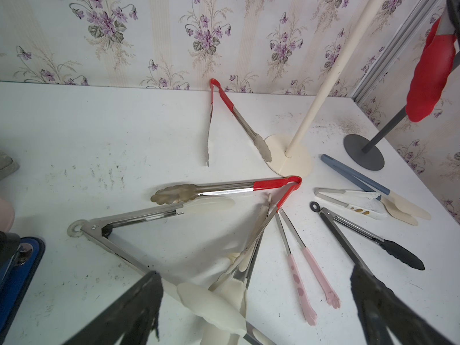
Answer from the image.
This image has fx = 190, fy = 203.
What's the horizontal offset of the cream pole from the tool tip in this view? 13.0 cm right.
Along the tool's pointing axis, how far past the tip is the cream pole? 31.1 cm.
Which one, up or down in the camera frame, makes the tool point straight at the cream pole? Up.
